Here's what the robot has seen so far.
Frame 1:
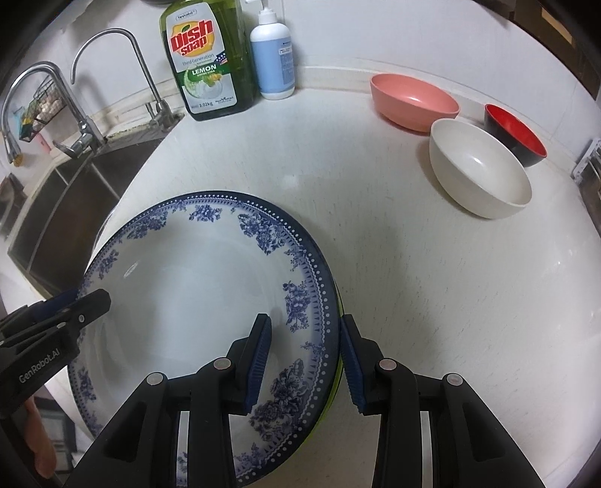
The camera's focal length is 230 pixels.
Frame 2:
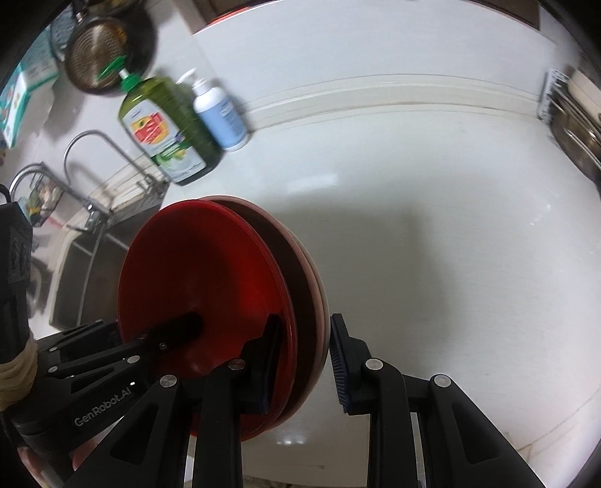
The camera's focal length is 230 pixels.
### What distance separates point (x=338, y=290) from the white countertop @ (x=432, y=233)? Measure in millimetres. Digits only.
129

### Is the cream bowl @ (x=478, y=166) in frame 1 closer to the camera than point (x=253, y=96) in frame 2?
yes

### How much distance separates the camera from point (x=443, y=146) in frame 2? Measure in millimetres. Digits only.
281

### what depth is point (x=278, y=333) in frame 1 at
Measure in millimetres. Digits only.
124

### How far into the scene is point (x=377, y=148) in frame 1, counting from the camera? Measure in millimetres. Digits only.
232

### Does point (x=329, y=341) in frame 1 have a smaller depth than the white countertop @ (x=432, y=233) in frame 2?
yes

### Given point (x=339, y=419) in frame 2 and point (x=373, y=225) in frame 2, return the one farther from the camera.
point (x=373, y=225) in frame 2

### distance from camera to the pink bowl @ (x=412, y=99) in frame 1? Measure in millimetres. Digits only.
259

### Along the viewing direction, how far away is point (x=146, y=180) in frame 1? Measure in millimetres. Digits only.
235

